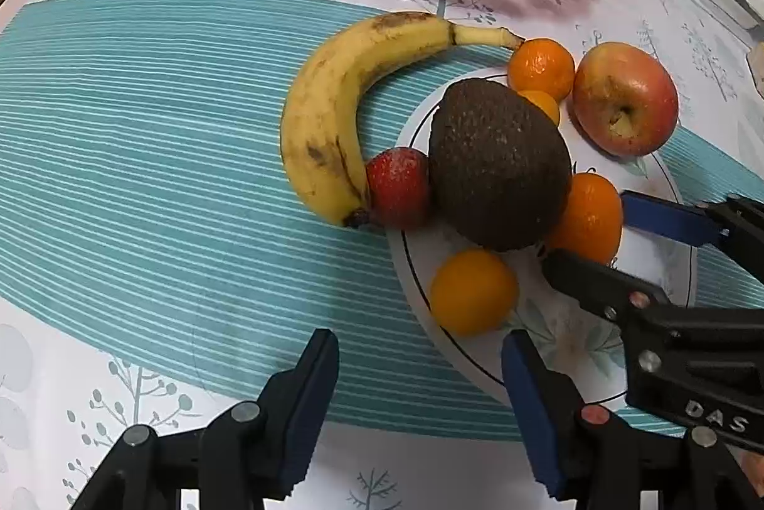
**Is the width of the strawberry at pixel (397, 174) too great for fingers that open to 3.5 cm?**
no

**Which direction in the image, down or up, should the banana be moved toward the white plate at pixel (575, 341)?**
down

**In the picture, would the strawberry at pixel (397, 174) be moved right or left to get to the white plate at pixel (575, 341)?**
right

**The white plate at pixel (575, 341) won't move. To reach it, does the strawberry at pixel (397, 174) go up or down in the image?**
down

